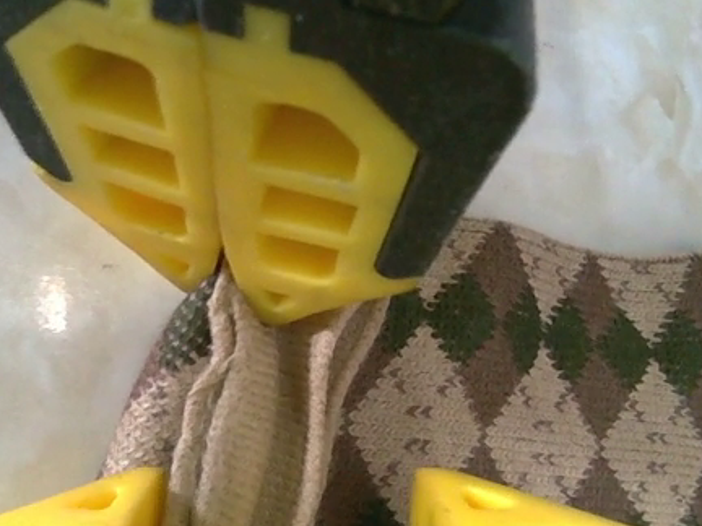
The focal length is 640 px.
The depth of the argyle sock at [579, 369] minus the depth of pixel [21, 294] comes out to 3 cm.
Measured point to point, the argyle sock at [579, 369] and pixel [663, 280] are 3 cm apart.
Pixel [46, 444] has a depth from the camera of 9 cm.
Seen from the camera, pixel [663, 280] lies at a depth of 14 cm.
